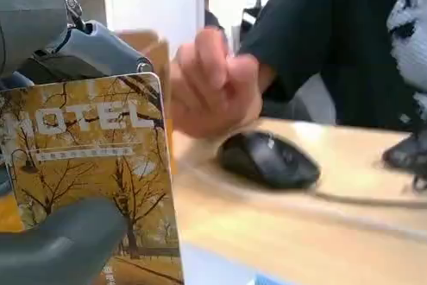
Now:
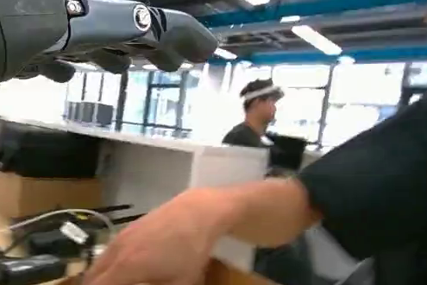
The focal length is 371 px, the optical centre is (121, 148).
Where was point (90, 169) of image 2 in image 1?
hidden
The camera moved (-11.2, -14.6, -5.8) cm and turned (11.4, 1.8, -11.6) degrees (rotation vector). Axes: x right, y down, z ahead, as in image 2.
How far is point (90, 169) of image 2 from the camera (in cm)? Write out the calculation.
In image 1: hidden, so can't triangulate
Depth ≈ 97.6 cm
